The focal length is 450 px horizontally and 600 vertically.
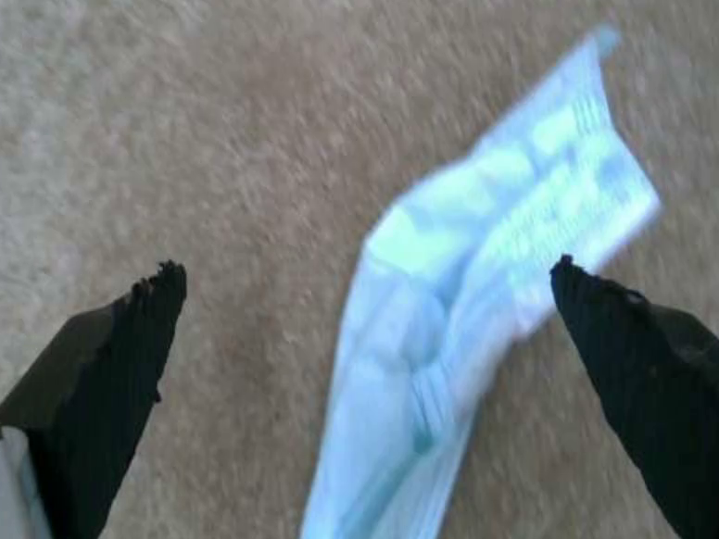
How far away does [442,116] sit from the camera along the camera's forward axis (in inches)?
6.89

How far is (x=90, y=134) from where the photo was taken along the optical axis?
0.171m

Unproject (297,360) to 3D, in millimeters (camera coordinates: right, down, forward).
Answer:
(-22, 25, 161)

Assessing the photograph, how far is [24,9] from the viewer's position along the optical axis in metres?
0.178

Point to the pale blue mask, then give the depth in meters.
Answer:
(482, 318), 0.151 meters

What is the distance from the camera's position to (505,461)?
0.155 meters

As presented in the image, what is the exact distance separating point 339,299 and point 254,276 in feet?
0.104

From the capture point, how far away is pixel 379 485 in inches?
5.57

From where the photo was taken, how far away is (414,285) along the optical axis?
6.08 inches

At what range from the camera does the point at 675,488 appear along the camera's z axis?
84 mm

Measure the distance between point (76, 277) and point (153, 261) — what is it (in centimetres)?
2.9

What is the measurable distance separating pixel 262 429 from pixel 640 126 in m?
0.162

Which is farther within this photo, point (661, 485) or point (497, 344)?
point (497, 344)

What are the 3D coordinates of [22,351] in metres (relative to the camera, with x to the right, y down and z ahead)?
(-0.123, 0.023, 0.157)

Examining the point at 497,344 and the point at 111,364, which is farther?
the point at 497,344

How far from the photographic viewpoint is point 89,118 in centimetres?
17.2

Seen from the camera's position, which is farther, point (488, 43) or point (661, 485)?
point (488, 43)

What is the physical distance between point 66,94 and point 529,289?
0.183 meters
